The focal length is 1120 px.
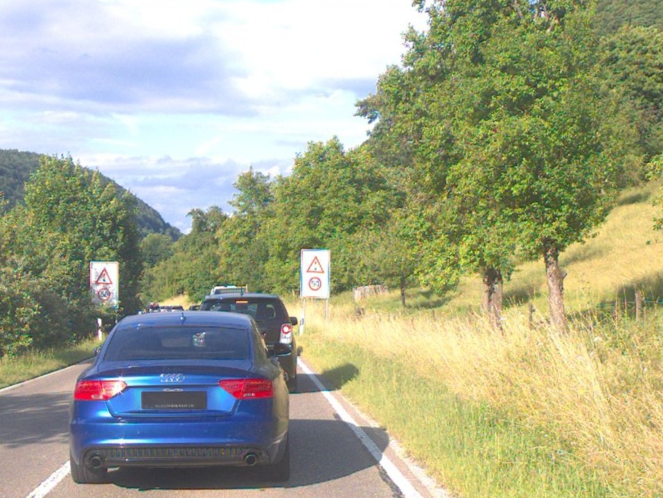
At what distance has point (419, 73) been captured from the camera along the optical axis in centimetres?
2757

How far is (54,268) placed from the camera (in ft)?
157

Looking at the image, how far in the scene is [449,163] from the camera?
26.9 metres

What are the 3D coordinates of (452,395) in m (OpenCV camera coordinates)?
(1.44, 1.66, 13.33)

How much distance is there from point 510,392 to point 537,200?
9.06 meters

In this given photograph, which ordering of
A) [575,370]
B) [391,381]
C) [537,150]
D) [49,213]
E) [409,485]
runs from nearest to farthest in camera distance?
[409,485], [575,370], [391,381], [537,150], [49,213]

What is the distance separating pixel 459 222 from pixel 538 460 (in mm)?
17589

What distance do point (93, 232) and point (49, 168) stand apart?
3961mm

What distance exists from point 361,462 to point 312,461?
0.47 m

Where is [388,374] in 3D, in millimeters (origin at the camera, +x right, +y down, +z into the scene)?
(976, 2073, 19338)

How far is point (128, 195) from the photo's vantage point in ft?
191

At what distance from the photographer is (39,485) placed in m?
9.24

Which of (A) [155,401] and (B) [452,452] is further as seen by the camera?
(B) [452,452]

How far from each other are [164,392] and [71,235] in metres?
46.6

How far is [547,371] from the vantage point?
1235 centimetres

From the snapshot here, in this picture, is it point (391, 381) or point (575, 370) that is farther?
point (391, 381)

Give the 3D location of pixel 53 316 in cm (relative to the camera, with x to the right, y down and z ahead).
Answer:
(-1128, 261, 4498)

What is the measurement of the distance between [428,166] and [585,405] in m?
16.1

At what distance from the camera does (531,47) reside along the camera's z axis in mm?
21383

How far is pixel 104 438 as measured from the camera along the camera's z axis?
8.32 metres

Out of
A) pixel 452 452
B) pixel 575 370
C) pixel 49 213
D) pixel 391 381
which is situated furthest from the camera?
pixel 49 213

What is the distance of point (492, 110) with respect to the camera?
22398 mm
